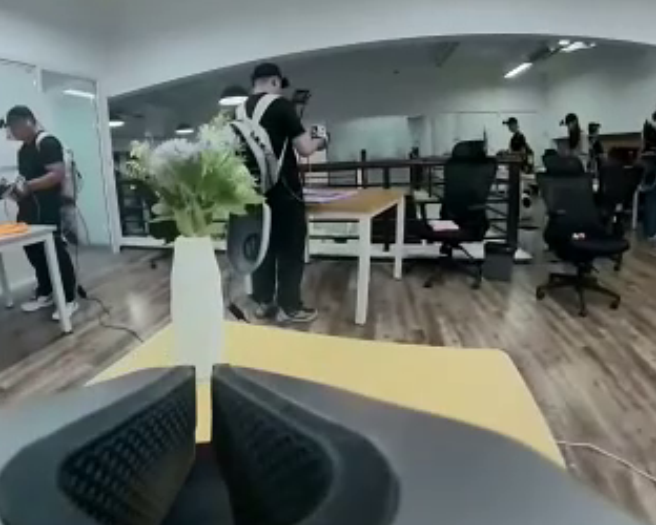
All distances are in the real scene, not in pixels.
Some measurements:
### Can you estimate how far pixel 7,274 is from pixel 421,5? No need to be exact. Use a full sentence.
The direct distance between pixel 421,5 and pixel 7,274 works out to 4.9 meters.

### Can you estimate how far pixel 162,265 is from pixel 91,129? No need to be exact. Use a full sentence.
The direct distance between pixel 91,129 and pixel 162,265 works out to 2.1 meters.

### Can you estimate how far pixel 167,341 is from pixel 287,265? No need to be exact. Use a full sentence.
The direct distance between pixel 287,265 and pixel 167,341 works out to 1.5 meters.

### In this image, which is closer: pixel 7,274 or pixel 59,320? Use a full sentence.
Between pixel 7,274 and pixel 59,320, the one closer to the camera is pixel 59,320.

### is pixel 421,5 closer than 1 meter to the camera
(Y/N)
N

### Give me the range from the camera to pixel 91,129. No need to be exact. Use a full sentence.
The depth of pixel 91,129 is 3.0 meters.

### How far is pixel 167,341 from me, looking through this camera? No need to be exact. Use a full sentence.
Along the camera's viewing axis, pixel 167,341 is 0.5 meters out.

